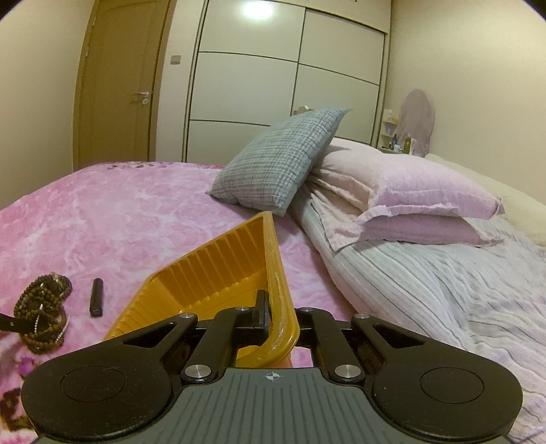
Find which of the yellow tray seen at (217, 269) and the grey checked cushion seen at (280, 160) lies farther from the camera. The grey checked cushion
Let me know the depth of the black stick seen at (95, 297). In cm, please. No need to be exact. 30 centimeters
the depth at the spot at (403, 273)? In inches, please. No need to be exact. 12 inches
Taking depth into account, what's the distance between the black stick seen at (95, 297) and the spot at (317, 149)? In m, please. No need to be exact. 0.61 meters
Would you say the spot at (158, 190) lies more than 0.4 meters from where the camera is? Yes
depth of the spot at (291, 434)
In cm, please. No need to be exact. 4 centimeters
